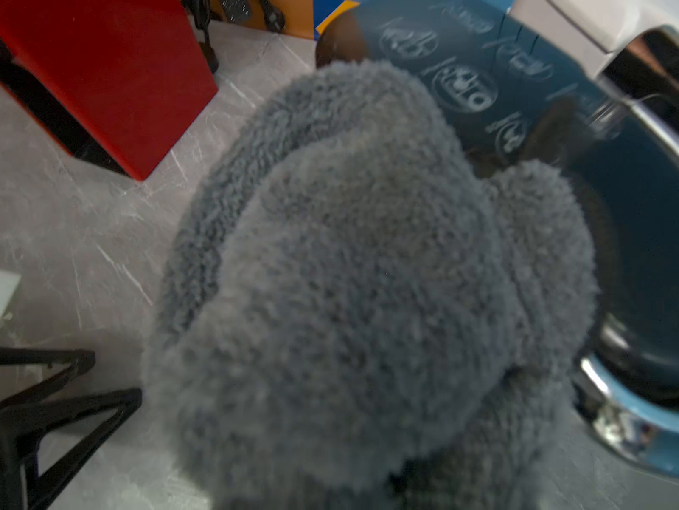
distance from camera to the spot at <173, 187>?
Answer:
370 mm, roughly.
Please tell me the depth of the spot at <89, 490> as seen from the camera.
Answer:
Roughly 250 mm from the viewpoint.
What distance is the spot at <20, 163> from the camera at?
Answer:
380 mm or so.
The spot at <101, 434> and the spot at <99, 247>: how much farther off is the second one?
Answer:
My estimate is 118 mm.
